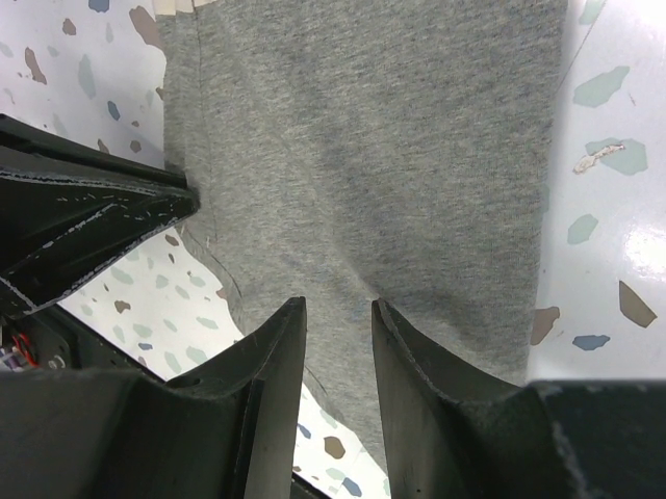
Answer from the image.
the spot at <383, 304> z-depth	136 mm
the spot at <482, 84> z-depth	125 mm
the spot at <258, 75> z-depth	155 mm
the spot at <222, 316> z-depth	241 mm
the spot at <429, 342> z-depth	99 mm
